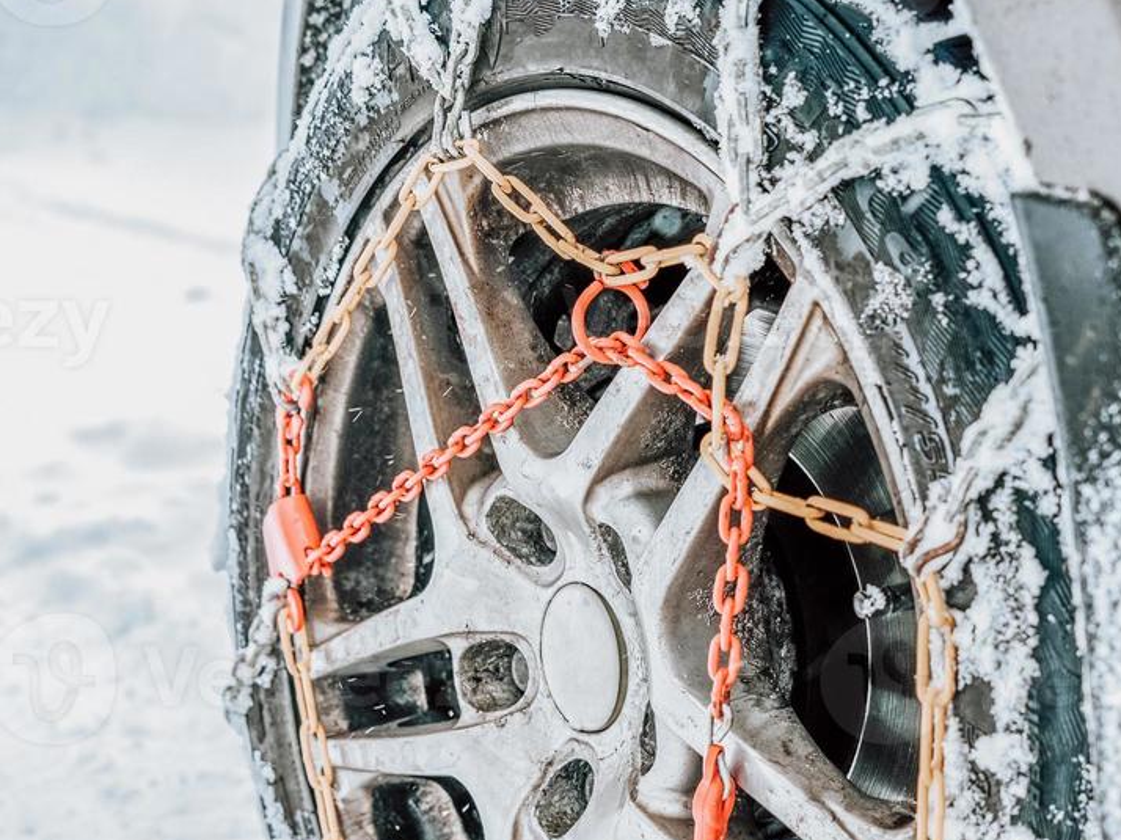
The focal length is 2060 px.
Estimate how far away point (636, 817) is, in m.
0.826
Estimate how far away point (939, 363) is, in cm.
65.4
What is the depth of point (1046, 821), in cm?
65.4
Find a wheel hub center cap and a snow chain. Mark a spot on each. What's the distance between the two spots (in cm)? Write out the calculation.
Wheel hub center cap: pixel (583, 658), depth ≈ 84.1 cm
Snow chain: pixel (712, 795), depth ≈ 77.6 cm
Gap across the image ≈ 7.2 cm
Depth gap = 84.1 − 77.6 = 6.5 cm
Distance = √(gap across the image² + depth gap²) = √(7.2² + 6.5²) = 9.7 cm
